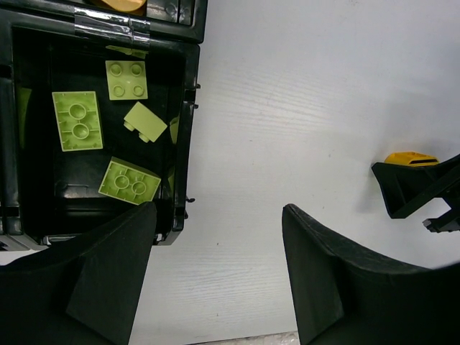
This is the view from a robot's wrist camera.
Q1. If the black tray at pixel [50, 185] were dragged vertically to the bottom of the photo, would the bottom-right quarter contain it?
A1. no

Q2. Rotate the picture 90 degrees clockwise: which edge, bottom or top, is the green brick at pixel [75, 108] now closer to?
A2. top

